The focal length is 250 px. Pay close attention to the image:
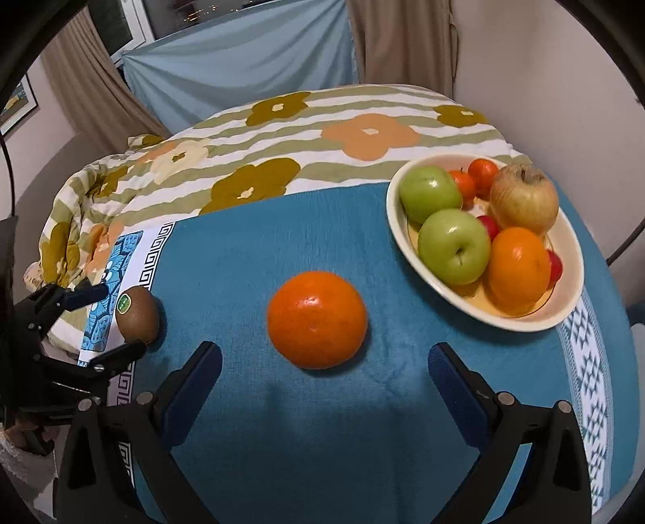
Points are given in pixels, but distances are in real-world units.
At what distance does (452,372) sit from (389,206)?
136 millimetres

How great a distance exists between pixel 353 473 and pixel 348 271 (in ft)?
0.501

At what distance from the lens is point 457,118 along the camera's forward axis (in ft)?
2.112

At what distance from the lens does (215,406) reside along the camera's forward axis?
15.5 cm

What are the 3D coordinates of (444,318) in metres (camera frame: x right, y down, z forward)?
(0.090, 0.032, 0.165)

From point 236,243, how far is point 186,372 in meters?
0.180

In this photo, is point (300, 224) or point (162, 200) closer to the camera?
point (300, 224)

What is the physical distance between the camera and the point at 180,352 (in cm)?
18.2

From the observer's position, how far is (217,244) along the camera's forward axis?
0.795 ft

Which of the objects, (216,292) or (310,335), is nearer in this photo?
(310,335)

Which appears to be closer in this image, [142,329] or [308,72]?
[142,329]

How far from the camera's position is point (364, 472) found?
0.390 ft

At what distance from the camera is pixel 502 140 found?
521 millimetres

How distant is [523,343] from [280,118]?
970mm

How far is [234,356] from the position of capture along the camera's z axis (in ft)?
0.574

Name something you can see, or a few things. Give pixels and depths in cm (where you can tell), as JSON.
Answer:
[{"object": "teal cloth", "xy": [250, 250], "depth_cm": 22.9}, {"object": "blue curtain", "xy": [242, 69]}]

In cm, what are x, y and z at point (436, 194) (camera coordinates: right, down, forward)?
(8.6, -6.2, 16.6)

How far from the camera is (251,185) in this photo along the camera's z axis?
1.937ft
